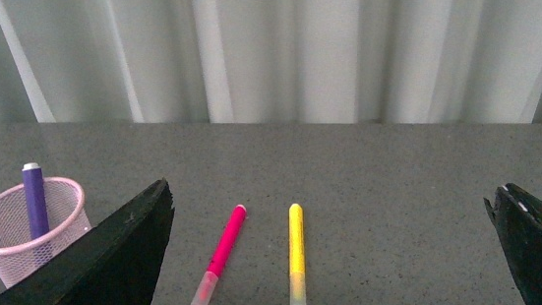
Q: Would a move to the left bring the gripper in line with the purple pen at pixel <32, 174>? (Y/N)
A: Y.
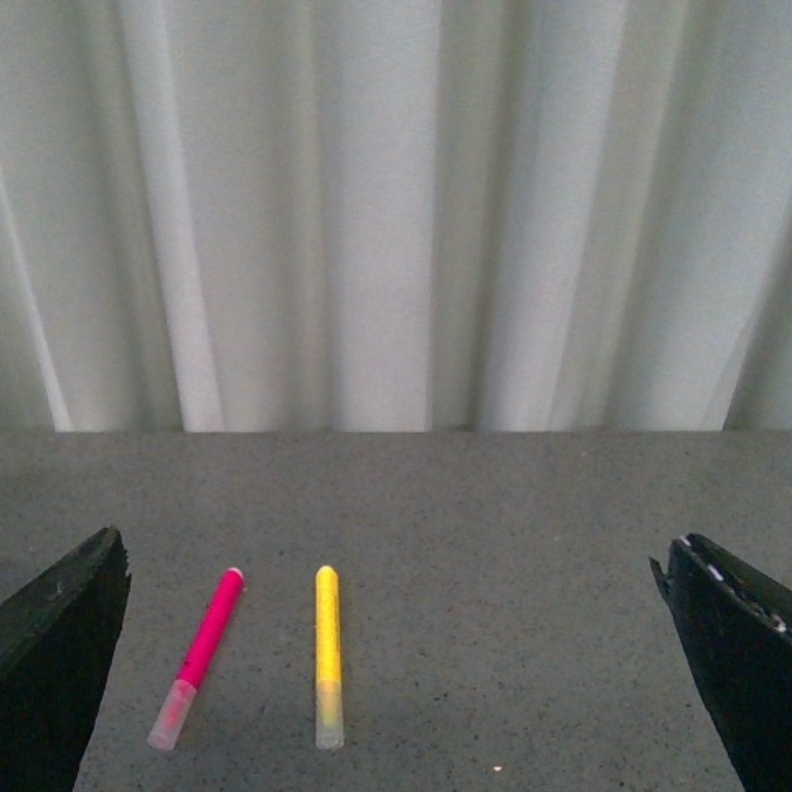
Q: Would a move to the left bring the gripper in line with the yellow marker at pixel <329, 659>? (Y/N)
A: Y.
